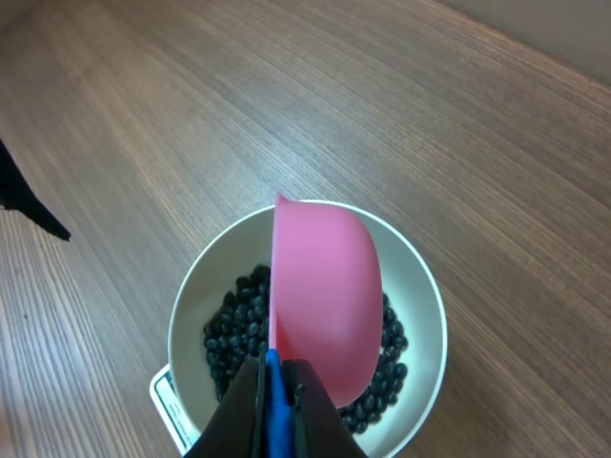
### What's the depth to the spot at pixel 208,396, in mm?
Roughly 264 millimetres.

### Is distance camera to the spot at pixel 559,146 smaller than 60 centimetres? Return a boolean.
true

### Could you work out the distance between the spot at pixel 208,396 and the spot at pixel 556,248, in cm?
It's about 28.1 centimetres.

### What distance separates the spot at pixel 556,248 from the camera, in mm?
330 millimetres, roughly.

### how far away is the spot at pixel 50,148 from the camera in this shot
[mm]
Looks like 517 millimetres.

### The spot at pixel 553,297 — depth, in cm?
Approximately 31.7 centimetres.

